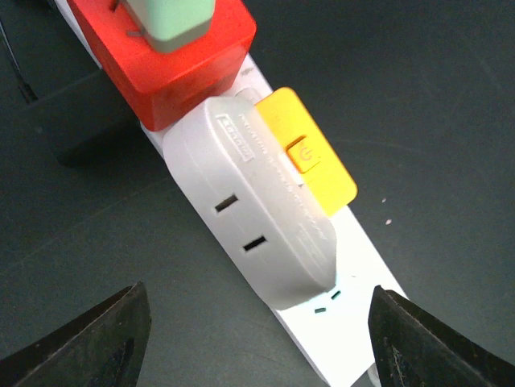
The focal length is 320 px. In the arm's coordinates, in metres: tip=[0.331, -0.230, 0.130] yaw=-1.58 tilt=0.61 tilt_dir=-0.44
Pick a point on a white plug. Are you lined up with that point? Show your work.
White plug: at (257, 218)
Where the gripper would land, going straight down: (260, 305)
Error right in the image: about -0.005 m
Error up in the image: about 0.026 m
Image right, in the arm's axes = (cos(yaw), sin(yaw)) = (cos(-1.58), sin(-1.58)) = (-0.009, -1.000)
Image up, in the arm's axes = (-sin(yaw), cos(yaw)) = (1.000, -0.009)
Move = error right * image right + error up * image up = -0.005 * (-0.009, -1.000) + 0.026 * (1.000, -0.009) = (0.026, 0.005) m
Target = tip + move = (0.331, -0.230) + (0.026, 0.005) = (0.357, -0.225) m
Length of the move = sqrt(0.026^2 + 0.005^2) = 0.026 m
Lined up (within 0.02 m)? 0.026 >= 0.02, so no
